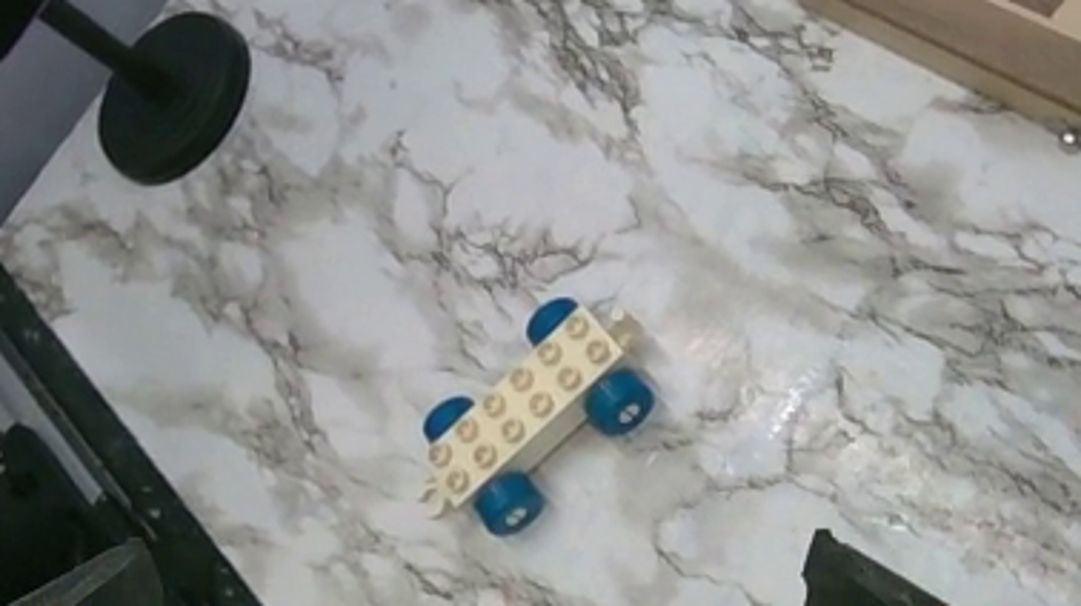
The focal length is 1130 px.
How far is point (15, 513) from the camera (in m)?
0.57
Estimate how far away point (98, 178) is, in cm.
70.5
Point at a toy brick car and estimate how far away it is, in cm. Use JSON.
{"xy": [490, 441], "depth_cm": 47.0}
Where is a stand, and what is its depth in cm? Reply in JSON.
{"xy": [178, 90], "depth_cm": 66.6}
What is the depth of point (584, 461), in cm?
47.9
